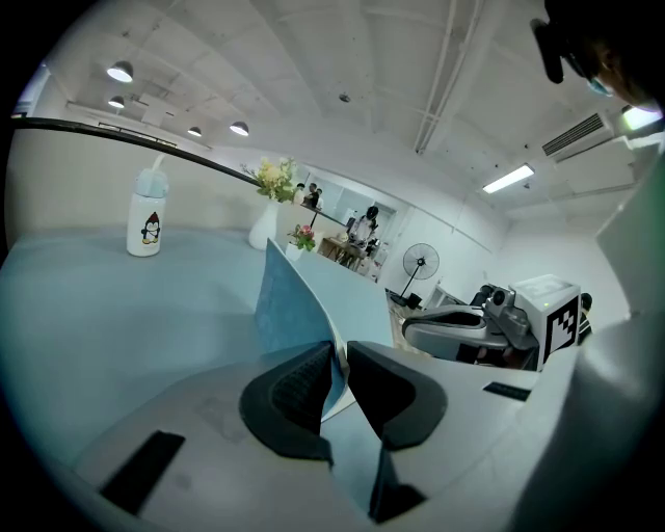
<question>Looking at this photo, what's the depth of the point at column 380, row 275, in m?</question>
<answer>3.667 meters</answer>
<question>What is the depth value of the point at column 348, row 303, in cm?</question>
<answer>49.3 centimeters</answer>
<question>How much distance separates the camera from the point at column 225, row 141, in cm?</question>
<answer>389.4 centimeters</answer>
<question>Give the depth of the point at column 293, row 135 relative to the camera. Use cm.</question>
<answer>350.1 centimeters</answer>
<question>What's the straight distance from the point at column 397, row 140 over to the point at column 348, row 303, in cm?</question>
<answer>430.5 centimeters</answer>
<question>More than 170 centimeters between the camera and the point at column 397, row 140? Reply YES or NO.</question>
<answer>YES</answer>
